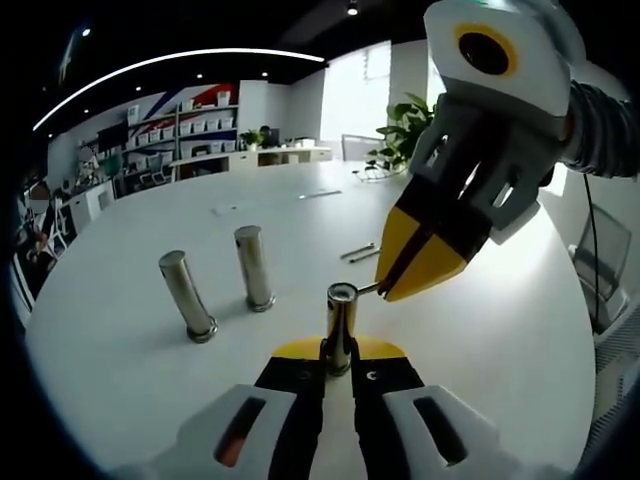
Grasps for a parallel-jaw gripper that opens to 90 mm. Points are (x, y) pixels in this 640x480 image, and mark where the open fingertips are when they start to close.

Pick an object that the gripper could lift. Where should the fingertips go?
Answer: [[161, 309], [211, 286]]

